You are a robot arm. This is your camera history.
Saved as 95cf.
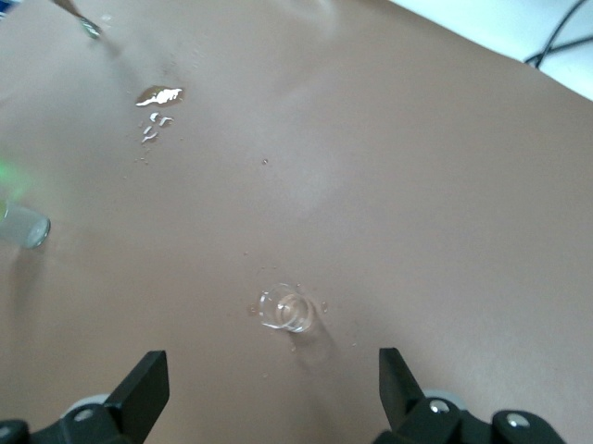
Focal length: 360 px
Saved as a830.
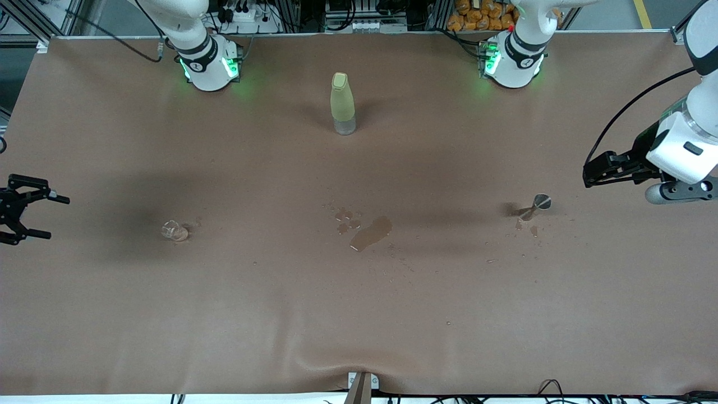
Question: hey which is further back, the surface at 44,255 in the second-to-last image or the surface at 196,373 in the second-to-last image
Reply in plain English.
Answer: Checking the surface at 44,255 in the second-to-last image against the surface at 196,373 in the second-to-last image, the farther from the camera turns out to be the surface at 44,255 in the second-to-last image.

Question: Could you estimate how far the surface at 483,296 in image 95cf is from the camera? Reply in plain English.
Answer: The estimated depth of the surface at 483,296 in image 95cf from the camera is 14.9 inches.

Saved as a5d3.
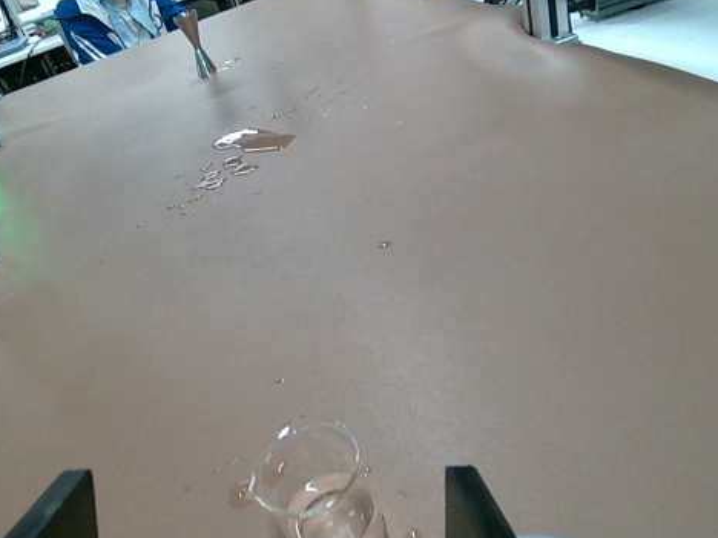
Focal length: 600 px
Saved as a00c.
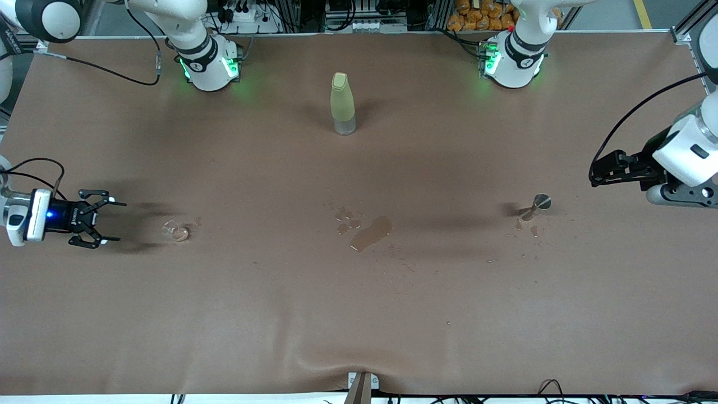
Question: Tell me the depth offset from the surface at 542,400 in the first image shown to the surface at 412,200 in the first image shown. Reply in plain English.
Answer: The distance from the camera to the surface at 412,200 in the first image shown exceeds that to the surface at 542,400 in the first image shown by 4.9 inches.

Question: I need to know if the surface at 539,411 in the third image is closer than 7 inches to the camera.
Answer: no

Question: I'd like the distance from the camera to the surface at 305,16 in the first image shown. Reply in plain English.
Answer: The surface at 305,16 in the first image shown lies at roughly 26.7 inches from the camera.

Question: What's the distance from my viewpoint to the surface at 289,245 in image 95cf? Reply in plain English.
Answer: From the lens, the surface at 289,245 in image 95cf is about 19.5 inches away.

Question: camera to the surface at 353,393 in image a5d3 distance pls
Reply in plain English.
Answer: The range from the camera to the surface at 353,393 in image a5d3 is 14.4 inches.

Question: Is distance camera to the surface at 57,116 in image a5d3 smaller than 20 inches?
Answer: no

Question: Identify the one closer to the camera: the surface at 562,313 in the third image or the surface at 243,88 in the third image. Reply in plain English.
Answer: For the surface at 562,313 in the third image versus the surface at 243,88 in the third image, closer to the camera is the surface at 562,313 in the third image.

